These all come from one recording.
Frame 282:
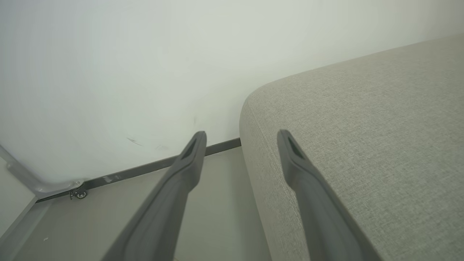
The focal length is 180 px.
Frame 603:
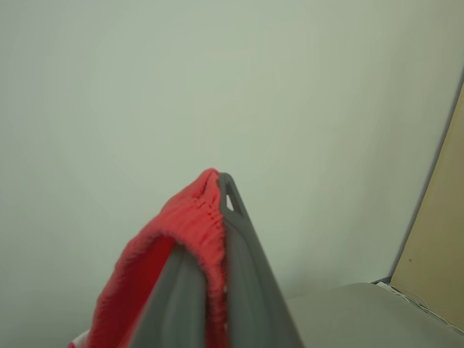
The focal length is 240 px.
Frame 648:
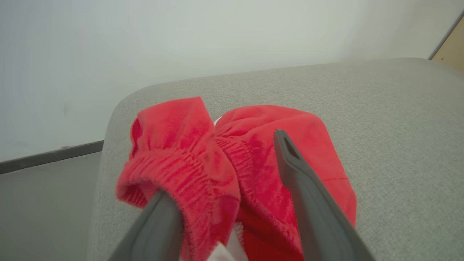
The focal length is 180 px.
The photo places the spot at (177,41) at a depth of 51.8 cm.
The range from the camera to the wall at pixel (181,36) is 51.2 cm.
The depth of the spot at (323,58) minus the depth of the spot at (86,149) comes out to 13.9 cm.
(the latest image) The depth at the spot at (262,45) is 62.9 cm.
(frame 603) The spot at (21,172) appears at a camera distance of 44.7 cm.
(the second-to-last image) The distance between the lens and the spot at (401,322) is 69.0 cm.
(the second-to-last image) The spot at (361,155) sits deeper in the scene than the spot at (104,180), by 46.2 cm.
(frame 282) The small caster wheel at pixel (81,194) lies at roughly 78.3 cm from the camera.
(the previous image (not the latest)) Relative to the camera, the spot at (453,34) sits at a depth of 87.2 cm.
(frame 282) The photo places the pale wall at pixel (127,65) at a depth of 58.5 cm.
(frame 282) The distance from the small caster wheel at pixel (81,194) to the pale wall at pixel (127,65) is 63.1 cm.
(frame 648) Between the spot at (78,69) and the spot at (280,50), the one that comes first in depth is the spot at (78,69).
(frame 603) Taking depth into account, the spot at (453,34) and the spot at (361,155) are 50.7 cm apart.
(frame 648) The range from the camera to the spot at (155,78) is 57.0 cm.
